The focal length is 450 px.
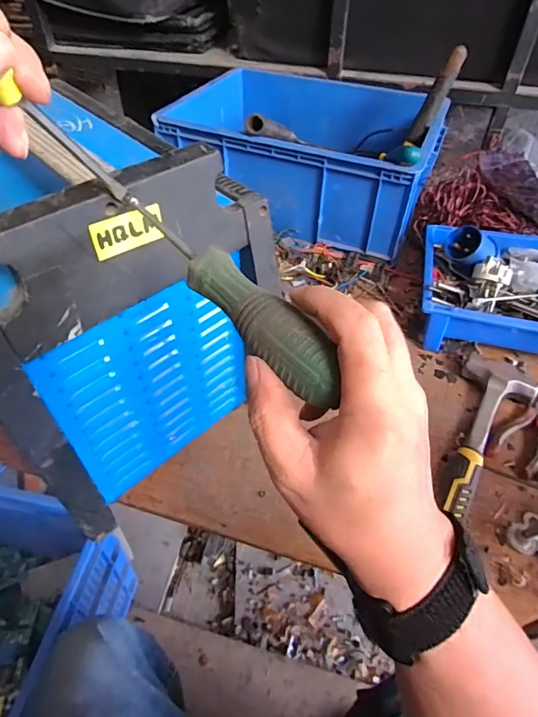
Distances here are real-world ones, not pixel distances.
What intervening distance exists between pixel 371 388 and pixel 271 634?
3.310ft

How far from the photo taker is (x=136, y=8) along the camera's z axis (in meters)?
0.86

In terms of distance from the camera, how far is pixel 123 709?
0.57m

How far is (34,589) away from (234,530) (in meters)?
0.76

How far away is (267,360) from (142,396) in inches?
9.80

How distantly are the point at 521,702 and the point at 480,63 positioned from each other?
100.5 cm

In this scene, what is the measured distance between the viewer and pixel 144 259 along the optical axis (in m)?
0.32

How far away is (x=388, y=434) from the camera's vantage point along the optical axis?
0.612ft

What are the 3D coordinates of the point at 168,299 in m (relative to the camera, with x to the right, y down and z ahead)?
(-0.086, -0.053, 0.379)

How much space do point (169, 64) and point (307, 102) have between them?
377 mm

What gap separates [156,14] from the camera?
2.946ft

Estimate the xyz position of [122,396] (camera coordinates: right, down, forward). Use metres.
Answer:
(-0.133, 0.031, 0.416)

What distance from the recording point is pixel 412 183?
638mm

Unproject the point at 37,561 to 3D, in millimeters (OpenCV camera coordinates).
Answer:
(-501, 430, 1036)

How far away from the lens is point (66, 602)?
30.37 inches

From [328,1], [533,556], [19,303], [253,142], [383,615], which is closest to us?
[383,615]

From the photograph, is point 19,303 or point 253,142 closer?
point 19,303

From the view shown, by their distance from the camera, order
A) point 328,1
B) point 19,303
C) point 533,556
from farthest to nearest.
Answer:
1. point 328,1
2. point 533,556
3. point 19,303

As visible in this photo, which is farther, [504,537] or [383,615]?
[504,537]

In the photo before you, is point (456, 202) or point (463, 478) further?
point (456, 202)

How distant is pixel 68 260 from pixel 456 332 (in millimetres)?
520

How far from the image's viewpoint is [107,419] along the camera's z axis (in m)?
0.42

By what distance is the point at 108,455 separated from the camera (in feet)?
1.47
